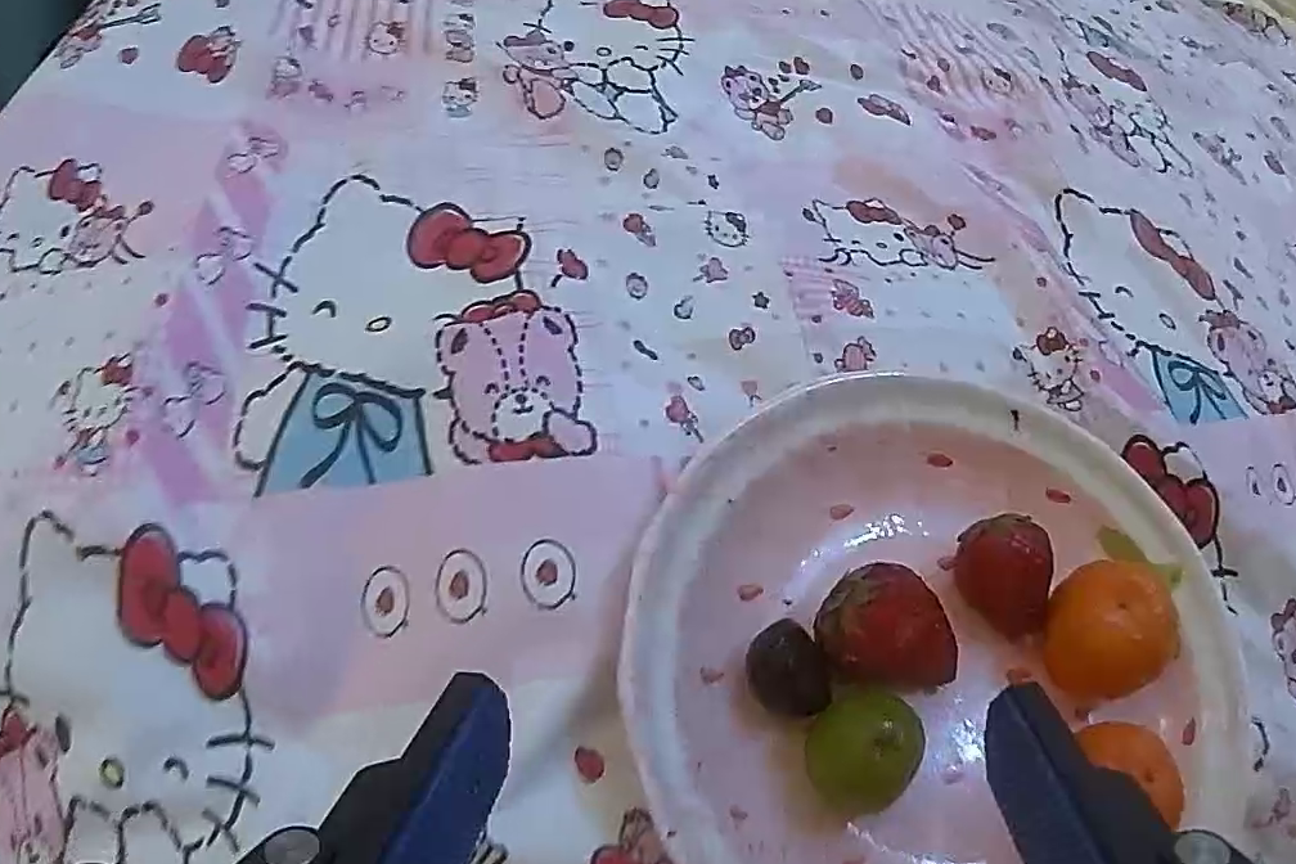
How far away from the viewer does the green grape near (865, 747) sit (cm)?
18.6 centimeters
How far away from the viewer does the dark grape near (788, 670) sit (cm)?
20.2 centimeters
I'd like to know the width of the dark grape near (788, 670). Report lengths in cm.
2.2 centimeters
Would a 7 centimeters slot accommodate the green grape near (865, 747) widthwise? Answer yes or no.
yes
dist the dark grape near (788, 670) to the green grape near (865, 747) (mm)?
29 millimeters
